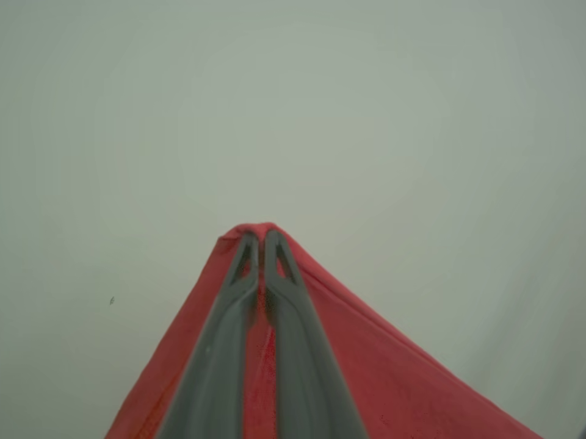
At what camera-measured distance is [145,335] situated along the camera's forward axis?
1.100 feet

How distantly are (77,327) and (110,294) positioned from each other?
5.2 centimetres

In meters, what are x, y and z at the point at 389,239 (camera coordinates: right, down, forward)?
(0.157, 0.033, 0.508)

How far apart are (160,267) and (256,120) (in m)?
0.209

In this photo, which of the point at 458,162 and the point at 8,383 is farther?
the point at 458,162

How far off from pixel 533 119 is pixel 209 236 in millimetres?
636

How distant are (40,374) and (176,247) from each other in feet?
0.688

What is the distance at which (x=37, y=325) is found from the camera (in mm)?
279

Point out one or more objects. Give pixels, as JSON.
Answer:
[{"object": "garment", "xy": [342, 354]}]

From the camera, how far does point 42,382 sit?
288 mm

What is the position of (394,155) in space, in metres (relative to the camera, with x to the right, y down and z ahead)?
(0.146, -0.093, 0.452)

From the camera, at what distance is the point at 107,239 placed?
30.1 centimetres

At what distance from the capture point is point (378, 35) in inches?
16.93

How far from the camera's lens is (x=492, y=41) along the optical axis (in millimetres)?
527

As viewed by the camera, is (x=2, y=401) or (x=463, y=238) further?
(x=463, y=238)

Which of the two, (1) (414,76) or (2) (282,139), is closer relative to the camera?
(2) (282,139)

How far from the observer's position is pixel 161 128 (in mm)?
309

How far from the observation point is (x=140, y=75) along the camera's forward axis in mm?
291
